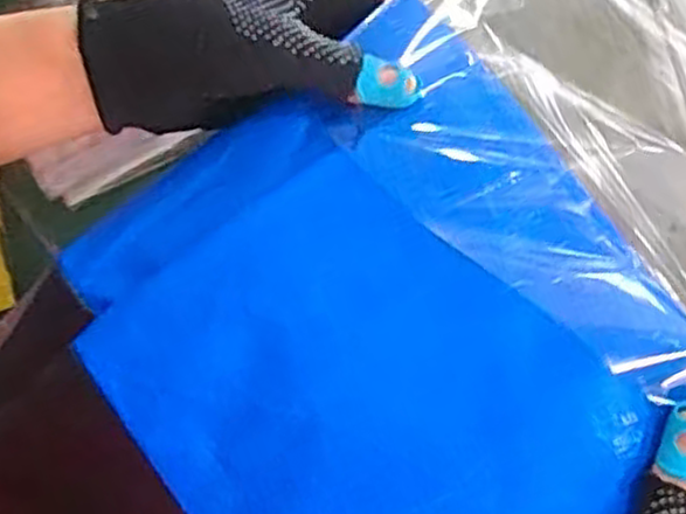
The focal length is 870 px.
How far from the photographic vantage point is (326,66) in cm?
34.9

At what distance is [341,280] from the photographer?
334 millimetres

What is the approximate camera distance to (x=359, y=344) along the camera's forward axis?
328 mm

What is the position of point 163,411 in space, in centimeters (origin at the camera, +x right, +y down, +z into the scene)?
(-6.7, 6.0, 34.9)

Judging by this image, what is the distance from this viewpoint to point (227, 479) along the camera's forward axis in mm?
338

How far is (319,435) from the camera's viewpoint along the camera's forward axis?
1.077 feet

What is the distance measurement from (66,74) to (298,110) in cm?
9.1

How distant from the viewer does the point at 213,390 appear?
1.120ft

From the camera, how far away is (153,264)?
35.7 cm

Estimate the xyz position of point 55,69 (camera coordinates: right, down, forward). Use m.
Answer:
(-0.111, -0.074, 0.360)

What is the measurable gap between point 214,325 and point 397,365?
7.3 centimetres

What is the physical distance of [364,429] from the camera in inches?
12.77

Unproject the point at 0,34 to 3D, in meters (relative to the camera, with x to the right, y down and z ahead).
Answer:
(-0.128, -0.086, 0.353)

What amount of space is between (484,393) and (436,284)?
0.04 m

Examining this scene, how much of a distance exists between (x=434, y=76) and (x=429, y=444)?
14.7 centimetres

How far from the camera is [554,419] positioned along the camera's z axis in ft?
1.01
